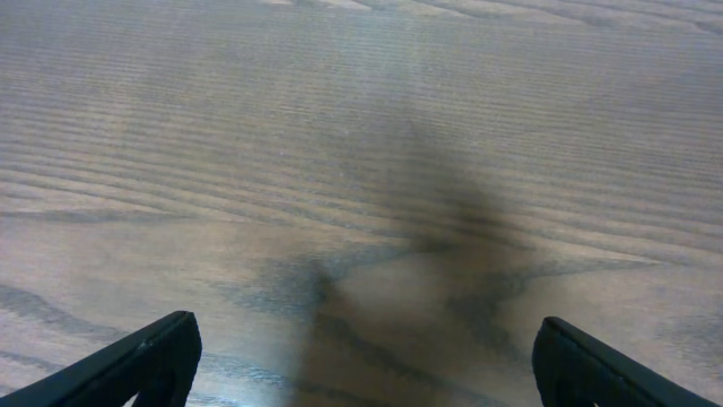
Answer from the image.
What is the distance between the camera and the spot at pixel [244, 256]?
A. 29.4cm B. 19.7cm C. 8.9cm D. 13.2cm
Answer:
B
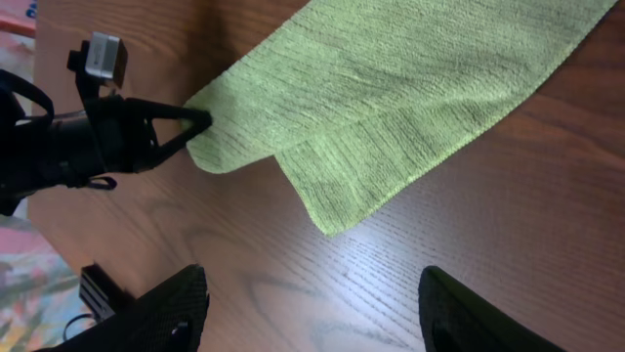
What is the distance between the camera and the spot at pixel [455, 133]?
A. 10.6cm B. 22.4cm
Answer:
B
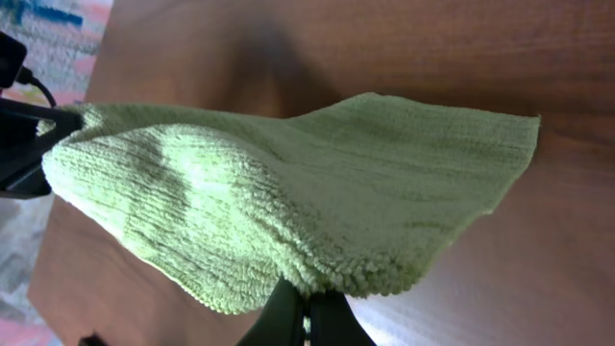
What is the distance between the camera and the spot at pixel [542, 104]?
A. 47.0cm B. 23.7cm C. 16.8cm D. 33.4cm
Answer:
B
